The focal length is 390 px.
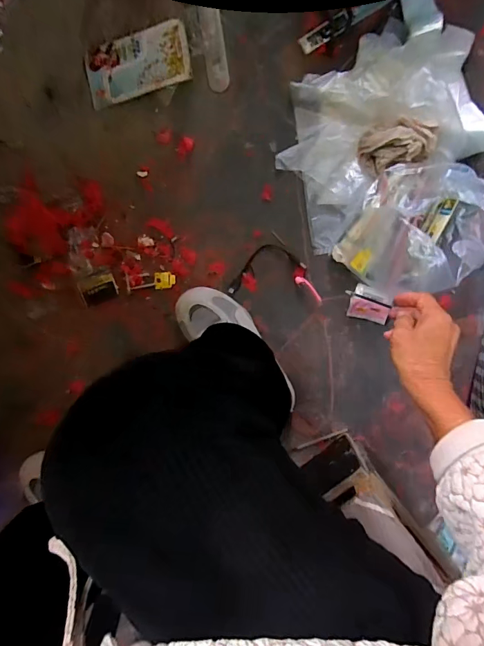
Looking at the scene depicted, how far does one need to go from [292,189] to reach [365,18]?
11.03 inches

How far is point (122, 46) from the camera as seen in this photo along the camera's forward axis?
66.3 cm

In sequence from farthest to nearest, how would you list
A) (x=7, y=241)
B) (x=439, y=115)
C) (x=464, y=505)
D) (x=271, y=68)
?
(x=7, y=241), (x=271, y=68), (x=439, y=115), (x=464, y=505)

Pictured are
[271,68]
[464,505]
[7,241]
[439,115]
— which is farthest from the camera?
[7,241]

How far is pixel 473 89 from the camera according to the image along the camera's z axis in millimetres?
592

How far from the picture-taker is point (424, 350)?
394 mm

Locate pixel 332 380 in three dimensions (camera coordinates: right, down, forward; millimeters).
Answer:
(147, 94, 635)

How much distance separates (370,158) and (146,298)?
0.421 metres

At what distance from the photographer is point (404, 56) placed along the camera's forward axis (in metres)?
0.588

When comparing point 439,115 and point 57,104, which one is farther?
point 57,104

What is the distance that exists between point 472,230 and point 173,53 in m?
0.548

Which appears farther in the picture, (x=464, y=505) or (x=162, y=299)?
(x=162, y=299)

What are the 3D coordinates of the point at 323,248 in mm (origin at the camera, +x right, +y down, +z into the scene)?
(131, -120, 629)

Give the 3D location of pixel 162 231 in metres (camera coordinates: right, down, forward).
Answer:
(-0.133, -0.154, 0.655)

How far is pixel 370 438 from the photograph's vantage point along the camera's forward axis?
0.625 meters

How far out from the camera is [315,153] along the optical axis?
0.621m

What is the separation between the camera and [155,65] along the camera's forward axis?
647 mm

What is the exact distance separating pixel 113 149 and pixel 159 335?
328mm

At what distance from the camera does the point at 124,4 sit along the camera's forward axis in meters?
0.685

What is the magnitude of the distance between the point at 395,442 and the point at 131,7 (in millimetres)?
871

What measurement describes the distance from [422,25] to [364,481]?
66.1 cm

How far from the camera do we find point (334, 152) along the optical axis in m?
0.618

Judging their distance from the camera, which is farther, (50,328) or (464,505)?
(50,328)
